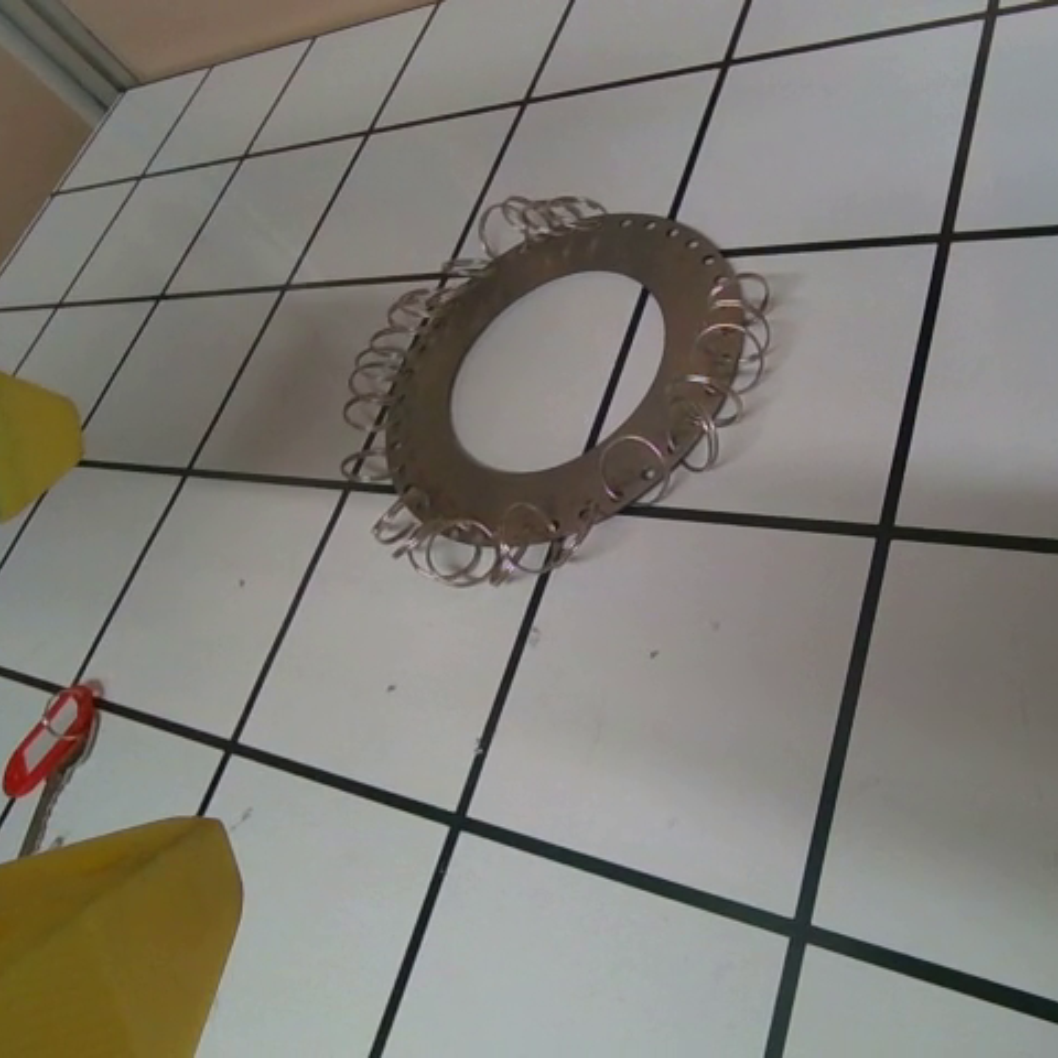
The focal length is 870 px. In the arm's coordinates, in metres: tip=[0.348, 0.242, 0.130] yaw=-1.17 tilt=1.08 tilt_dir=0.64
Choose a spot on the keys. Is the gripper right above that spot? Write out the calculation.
Keys: at (47, 748)
Spot straight below the gripper: (882, 967)
Gap right in the picture ≈ -0.298 m
Gap up in the picture ≈ 0.089 m
Picture right, in the arm's axes = (cos(yaw), sin(yaw)) = (cos(-1.17), sin(-1.17)) = (0.390, -0.921)
Picture up, in the arm's axes = (-sin(yaw), cos(yaw)) = (0.921, 0.390)
Move = gap right × picture right + gap up × picture up = -0.298 × (0.390, -0.921) + 0.089 × (0.921, 0.390) = (-0.034, 0.309) m
Goal = tip + move = (0.348, 0.242) + (-0.034, 0.309) = (0.314, 0.551) m
Length of the move = √((-0.034)² + 0.309²) = 0.311 m
Lined up (within 0.02 m)? 0.311 ≥ 0.02, so no
